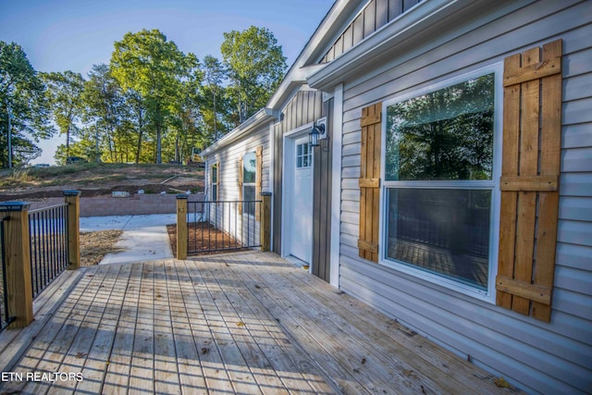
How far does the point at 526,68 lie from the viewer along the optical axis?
149cm

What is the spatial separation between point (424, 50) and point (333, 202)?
5.61ft

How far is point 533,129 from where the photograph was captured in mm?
1472

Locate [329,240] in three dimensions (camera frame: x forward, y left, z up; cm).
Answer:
(327, -41, -52)

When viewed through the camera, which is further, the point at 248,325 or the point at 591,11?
the point at 248,325

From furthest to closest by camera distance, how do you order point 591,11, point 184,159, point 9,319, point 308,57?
point 184,159
point 308,57
point 9,319
point 591,11

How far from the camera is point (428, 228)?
209 cm

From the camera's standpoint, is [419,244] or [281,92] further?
[281,92]

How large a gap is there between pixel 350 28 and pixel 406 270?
2711 millimetres

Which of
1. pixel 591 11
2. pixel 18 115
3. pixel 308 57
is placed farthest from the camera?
pixel 18 115

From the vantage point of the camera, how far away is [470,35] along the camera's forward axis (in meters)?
1.80

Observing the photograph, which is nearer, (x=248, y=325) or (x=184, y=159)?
(x=248, y=325)

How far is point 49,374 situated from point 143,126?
25.2 metres

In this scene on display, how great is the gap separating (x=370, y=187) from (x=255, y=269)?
2.13 m

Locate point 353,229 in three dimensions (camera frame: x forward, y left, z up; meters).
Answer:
(2.86, -0.61, -0.34)

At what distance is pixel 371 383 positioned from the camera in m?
1.61

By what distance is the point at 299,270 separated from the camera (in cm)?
379

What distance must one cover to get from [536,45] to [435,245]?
53.4 inches

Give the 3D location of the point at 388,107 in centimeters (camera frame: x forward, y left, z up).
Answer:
(242, -83, 81)

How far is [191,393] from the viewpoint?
4.92ft

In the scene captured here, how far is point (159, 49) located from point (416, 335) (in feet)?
78.3

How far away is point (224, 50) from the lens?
1920cm

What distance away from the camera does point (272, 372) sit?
169 centimetres
